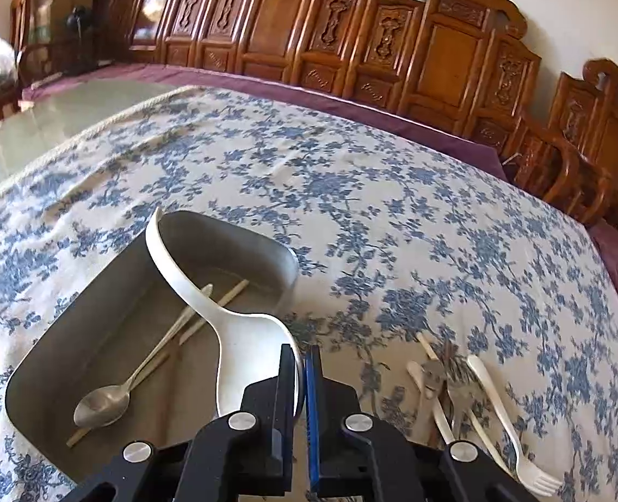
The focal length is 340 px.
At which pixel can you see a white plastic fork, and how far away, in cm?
[513, 434], 20.6 cm

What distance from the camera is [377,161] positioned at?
0.53 metres

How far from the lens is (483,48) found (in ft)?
3.21

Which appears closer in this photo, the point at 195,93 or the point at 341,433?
the point at 341,433

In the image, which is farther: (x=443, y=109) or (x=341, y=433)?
(x=443, y=109)

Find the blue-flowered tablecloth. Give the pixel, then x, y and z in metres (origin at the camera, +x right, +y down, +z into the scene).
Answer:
[409,211], at (0.134, -0.053, 0.431)

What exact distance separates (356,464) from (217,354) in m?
0.19

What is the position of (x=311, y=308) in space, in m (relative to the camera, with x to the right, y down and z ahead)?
(0.003, 0.048, 0.282)

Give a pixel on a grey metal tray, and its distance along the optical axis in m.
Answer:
(46, 342), 0.155 m

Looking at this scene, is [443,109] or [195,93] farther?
[443,109]

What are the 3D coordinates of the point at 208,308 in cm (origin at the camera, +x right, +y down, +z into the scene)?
(-4.7, 2.7, 15.2)

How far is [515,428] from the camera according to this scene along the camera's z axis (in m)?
0.22

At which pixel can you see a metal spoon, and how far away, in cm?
(106, 404), 16.8 cm

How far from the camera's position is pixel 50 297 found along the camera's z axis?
23.1cm

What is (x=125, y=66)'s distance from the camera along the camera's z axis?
1316 mm

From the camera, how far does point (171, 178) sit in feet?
1.30

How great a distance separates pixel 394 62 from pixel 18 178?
123.8 cm

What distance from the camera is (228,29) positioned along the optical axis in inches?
48.20

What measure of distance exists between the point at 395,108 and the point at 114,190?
3.656 ft

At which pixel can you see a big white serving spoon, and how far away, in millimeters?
[247, 342], 146 millimeters

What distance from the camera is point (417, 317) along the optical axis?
0.30 meters

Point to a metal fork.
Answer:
[456,391]

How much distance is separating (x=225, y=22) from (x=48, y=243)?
4.559ft
